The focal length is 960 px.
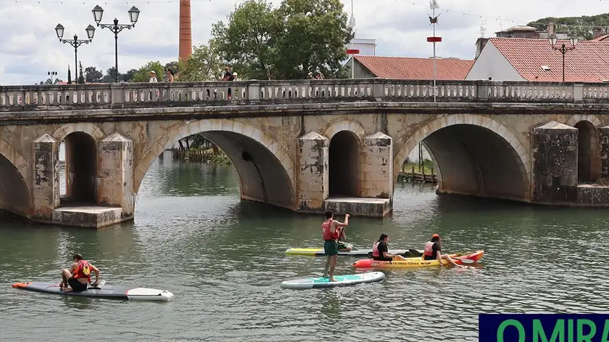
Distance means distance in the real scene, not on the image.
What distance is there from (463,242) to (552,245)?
2753mm

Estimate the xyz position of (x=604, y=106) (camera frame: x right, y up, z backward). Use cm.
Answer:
(1263, 270, -4054)

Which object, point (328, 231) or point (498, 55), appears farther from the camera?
point (498, 55)

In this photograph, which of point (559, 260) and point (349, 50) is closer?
point (559, 260)

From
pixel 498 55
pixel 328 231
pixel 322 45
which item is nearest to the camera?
pixel 328 231

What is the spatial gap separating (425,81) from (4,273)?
19.0 metres

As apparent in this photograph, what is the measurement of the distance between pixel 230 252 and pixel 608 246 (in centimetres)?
1178

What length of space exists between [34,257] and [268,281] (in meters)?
7.47

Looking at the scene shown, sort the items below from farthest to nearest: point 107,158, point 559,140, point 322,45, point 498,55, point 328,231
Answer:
point 322,45 > point 498,55 > point 559,140 > point 107,158 > point 328,231

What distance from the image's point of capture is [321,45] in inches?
2652

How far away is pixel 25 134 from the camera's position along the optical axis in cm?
3225

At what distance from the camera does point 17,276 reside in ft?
82.1

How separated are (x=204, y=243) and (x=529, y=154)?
15.8 meters

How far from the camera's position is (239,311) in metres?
21.4

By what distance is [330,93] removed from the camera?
1447 inches

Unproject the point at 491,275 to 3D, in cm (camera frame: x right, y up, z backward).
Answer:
(495, -278, -2548)

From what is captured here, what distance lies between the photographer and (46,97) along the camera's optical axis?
3245 centimetres

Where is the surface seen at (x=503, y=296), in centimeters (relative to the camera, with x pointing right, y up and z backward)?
(476, -300, -2296)

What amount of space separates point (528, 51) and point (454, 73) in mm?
10785

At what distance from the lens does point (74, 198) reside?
119 feet

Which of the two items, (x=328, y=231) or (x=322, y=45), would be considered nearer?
(x=328, y=231)

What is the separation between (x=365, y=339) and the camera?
19426 mm

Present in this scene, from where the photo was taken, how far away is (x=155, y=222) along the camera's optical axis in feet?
117
